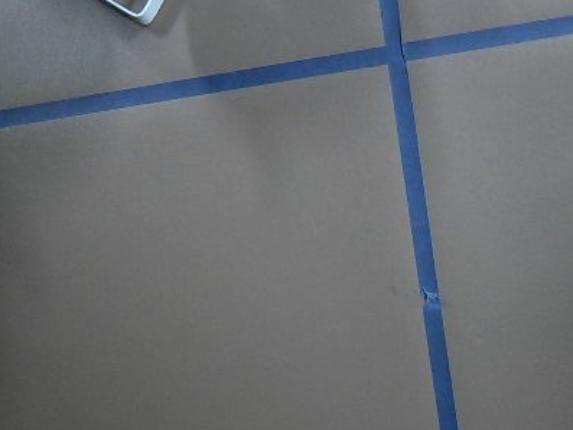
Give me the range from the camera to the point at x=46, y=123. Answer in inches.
15.1
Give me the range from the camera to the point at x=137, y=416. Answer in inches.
14.6
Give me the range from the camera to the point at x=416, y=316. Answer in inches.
14.2
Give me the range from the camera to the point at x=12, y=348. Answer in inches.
14.9
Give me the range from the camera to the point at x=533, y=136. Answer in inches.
14.1
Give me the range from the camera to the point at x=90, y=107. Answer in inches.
15.1
